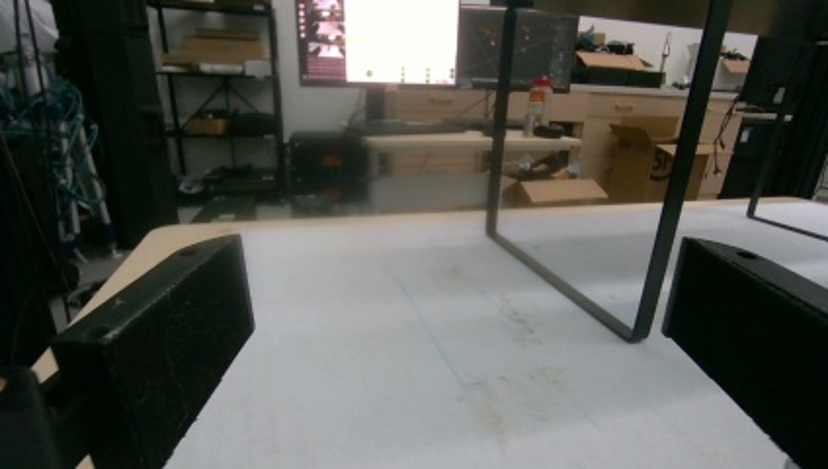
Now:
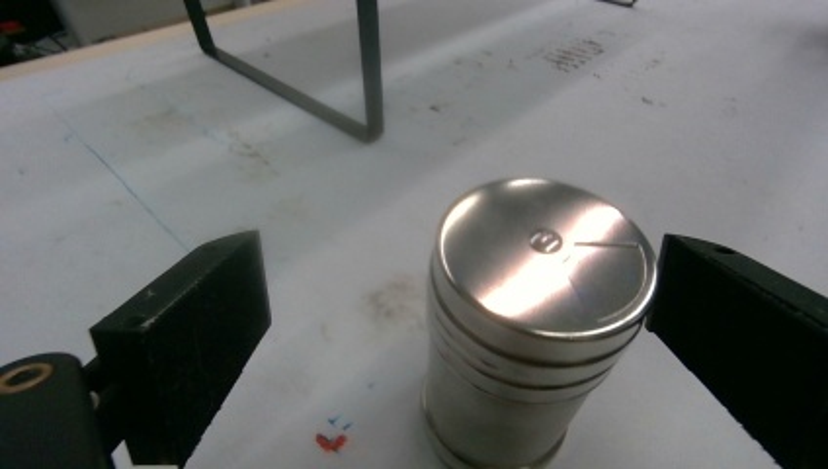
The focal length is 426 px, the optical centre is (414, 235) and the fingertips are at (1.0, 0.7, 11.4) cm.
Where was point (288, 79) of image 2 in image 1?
[555, 269]
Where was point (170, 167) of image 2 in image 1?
[452, 310]
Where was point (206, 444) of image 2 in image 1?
out of view
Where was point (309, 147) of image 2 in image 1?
[571, 329]
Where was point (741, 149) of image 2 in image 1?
out of view
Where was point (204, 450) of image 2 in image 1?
out of view
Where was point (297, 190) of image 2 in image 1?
[557, 363]
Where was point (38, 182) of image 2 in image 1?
[361, 294]
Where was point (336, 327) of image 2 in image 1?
out of view
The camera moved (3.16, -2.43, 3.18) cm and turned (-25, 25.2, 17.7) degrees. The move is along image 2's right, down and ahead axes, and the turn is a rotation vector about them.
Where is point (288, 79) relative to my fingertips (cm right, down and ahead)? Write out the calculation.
Match in image 1: (555, 269)
Lens distortion: small
Without the rotation = (555, 269) rotated by (25, -25.2, -17.7) degrees = (339, 62)
Shift in x = 339 - 288 = 51 px
Pixels from centre = 339 - 414 = -75 px
Depth = (focal length × move right - pixels from centre × move ahead) / shift = (426 × 3.16 - (-75) × 3.18) / 51 = (1346.16 - (-238.5)) / 51 = 1584.66 / 51 = 31.1 cm
Right of the camera ≈ -9.4 cm
Down from the camera ≈ -11.5 cm
Offset = (right, down, depth) - fingertips = (-9.4, -11.5, 31.1) - (1.0, 0.7, 11.4) = (-10.4, -12.2, 19.7) cm
Between the fingers? no
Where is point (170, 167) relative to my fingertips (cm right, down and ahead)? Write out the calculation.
Match in image 1: (452, 310)
Lens distortion: small
Without the rotation = (452, 310) rotated by (25, -25.2, -17.7) degrees = (249, 135)
Shift in x = 249 - 170 = 79 px
Pixels from centre = 249 - 414 = -165 px
Depth = (focal length × move right - pixels from centre × move ahead) / shift = (426 × 3.16 - (-165) × 3.18) / 79 = (1346.16 - (-524.7)) / 79 = 1870.86 / 79 = 23.7 cm
Right of the camera ≈ -13.7 cm
Down from the camera ≈ -3.9 cm
Offset = (right, down, depth) - fingertips = (-13.7, -3.9, 23.7) - (1.0, 0.7, 11.4) = (-14.7, -4.6, 12.3) cm
Between the fingers? no
